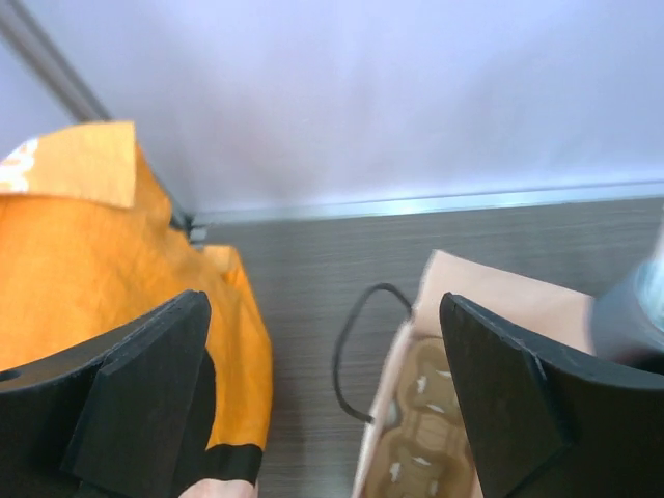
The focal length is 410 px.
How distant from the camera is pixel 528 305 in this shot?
0.982 feet

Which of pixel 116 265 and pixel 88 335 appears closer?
pixel 88 335

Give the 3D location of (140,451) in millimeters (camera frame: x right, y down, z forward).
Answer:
(-46, 48, 96)

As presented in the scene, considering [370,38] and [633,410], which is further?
[370,38]

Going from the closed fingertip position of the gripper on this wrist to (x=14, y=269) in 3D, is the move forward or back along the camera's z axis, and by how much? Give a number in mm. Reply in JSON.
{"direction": "forward", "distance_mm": 133}

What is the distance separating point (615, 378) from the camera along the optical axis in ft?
0.233

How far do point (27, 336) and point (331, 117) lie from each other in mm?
389

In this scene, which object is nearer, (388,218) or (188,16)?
(188,16)

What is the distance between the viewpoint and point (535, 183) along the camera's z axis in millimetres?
639

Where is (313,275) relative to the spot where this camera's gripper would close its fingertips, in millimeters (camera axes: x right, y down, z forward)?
(-25, 18, 459)

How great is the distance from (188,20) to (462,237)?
1.472ft

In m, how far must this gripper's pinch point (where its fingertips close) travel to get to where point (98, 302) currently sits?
0.226

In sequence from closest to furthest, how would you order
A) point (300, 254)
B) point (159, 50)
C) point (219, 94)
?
1. point (159, 50)
2. point (219, 94)
3. point (300, 254)

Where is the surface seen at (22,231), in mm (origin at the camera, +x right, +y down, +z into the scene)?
(-225, -14, 292)

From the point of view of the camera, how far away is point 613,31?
1.362ft

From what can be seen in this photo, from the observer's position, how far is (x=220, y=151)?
0.568 meters

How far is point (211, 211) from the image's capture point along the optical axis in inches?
27.36

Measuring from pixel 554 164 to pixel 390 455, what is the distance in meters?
0.469

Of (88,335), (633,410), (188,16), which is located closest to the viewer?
(633,410)

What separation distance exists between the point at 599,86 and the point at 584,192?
198 mm

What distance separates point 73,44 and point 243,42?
17.7cm

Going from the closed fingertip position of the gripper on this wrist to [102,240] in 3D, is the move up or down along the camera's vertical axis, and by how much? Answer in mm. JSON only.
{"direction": "up", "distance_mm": 27}

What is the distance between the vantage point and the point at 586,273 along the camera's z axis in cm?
56.3

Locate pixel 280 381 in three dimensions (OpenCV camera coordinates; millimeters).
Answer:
(-70, 173, 541)

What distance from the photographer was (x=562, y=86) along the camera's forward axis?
47.4cm

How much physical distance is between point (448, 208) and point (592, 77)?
0.250 meters

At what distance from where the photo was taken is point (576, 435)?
70mm
